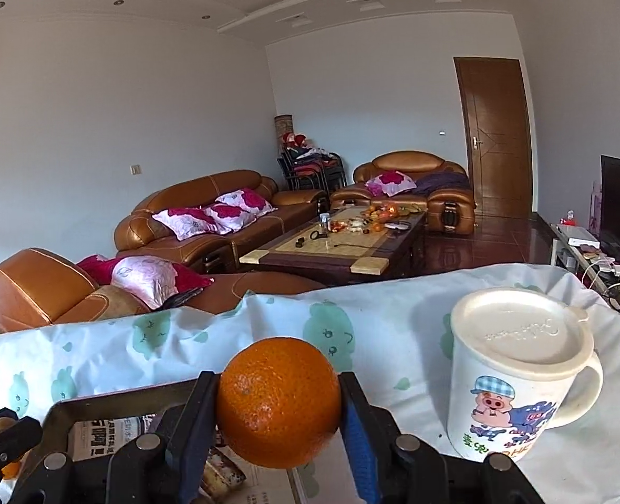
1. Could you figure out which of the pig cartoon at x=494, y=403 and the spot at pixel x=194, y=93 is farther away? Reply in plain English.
Ranking the pig cartoon at x=494, y=403 and the spot at pixel x=194, y=93 by depth, the farther comes out as the spot at pixel x=194, y=93.
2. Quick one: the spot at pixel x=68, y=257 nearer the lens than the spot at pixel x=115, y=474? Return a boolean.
False
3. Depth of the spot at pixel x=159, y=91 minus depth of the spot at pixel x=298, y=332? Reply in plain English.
Subtracting the depth of the spot at pixel x=298, y=332 from that of the spot at pixel x=159, y=91 gives 2482mm.
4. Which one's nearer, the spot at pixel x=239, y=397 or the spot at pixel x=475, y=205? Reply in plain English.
For the spot at pixel x=239, y=397 versus the spot at pixel x=475, y=205, closer to the camera is the spot at pixel x=239, y=397.
